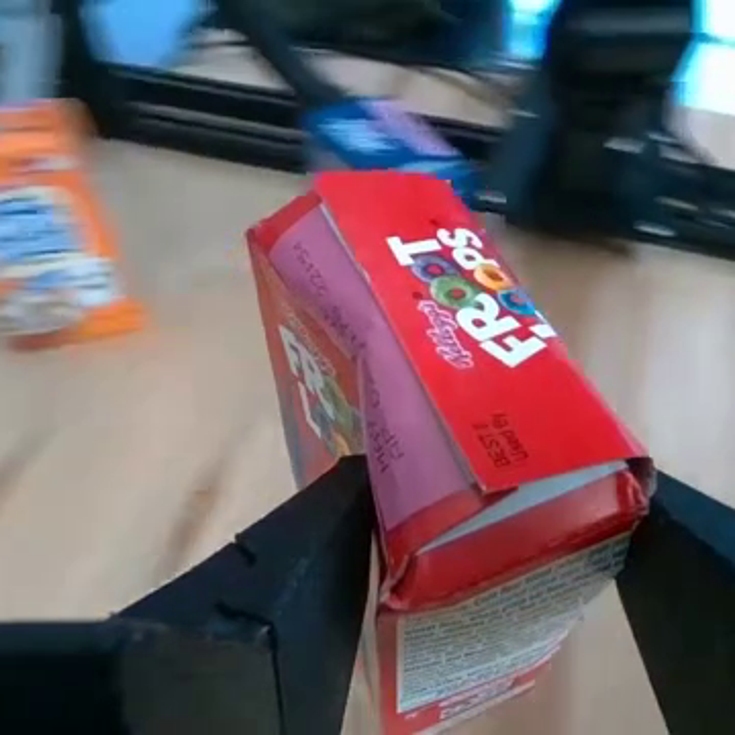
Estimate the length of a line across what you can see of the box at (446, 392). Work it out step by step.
Physical size: about 9.2 cm
Edges: (373, 173), (539, 670)
Apparent size = sqrt((539 - 373)^2 + (670 - 173)^2) = 524 px
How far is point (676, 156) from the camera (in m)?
0.458
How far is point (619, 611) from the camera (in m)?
0.292
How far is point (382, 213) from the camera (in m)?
0.106
